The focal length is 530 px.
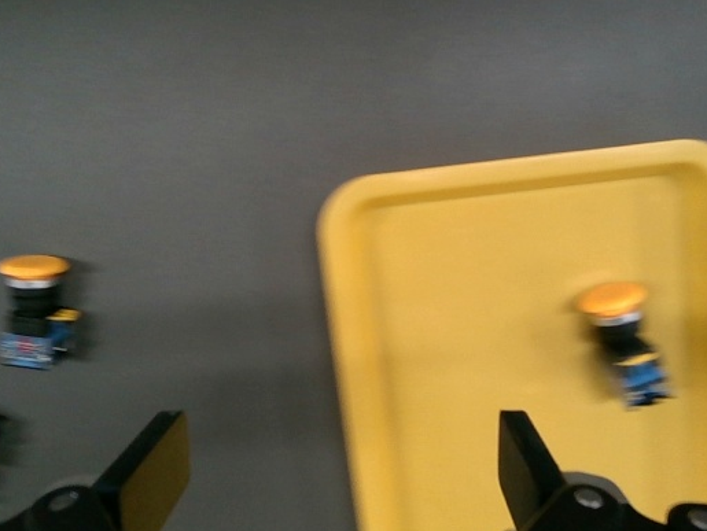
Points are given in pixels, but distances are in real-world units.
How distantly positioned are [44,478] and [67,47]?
1.079ft

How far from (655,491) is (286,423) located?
0.28 meters

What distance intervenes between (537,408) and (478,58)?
25.2 cm

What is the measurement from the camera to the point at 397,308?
1.249 feet

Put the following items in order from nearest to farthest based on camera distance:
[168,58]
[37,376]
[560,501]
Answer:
[560,501] < [168,58] < [37,376]

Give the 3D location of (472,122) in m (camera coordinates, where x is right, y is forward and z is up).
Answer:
(0.081, 0.353, 0.097)

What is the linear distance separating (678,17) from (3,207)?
48.6cm

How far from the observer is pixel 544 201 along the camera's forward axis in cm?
35.9

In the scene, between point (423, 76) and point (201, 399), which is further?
point (201, 399)

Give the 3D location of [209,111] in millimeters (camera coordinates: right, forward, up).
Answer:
(-100, 365, 106)

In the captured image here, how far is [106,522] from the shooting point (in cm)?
10.0

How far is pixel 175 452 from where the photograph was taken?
0.15 metres

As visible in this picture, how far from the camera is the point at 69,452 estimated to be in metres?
0.42

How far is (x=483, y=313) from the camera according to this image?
378 millimetres

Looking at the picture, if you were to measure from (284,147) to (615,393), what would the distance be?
11.65 inches

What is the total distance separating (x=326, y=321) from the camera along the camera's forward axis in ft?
1.27

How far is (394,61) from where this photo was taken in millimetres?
349

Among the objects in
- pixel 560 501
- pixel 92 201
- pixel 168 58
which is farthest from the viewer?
pixel 92 201

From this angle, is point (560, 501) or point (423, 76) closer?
point (560, 501)

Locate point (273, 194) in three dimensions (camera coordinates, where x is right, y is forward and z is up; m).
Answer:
(-0.056, 0.372, 0.050)

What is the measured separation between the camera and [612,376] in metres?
0.38

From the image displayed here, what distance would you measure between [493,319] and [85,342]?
303 mm

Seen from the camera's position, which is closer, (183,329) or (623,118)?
(623,118)
